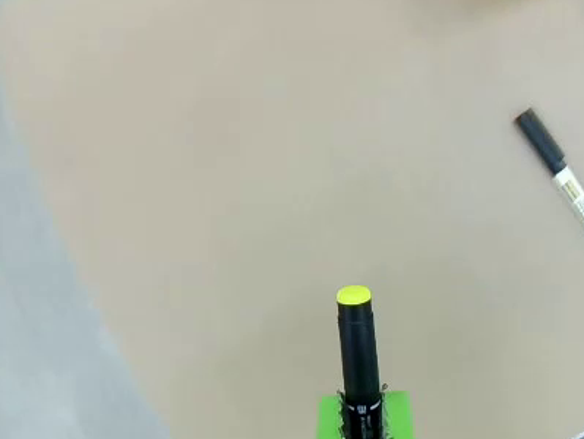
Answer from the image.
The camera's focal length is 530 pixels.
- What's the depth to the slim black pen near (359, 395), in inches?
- 5.0 inches
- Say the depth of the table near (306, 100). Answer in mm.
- 394 millimetres
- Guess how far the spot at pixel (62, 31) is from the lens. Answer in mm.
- 432 millimetres
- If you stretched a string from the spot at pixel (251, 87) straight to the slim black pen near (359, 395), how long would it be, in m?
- 0.314 metres
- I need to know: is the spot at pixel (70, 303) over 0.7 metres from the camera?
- yes
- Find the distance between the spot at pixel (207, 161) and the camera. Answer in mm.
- 412 millimetres
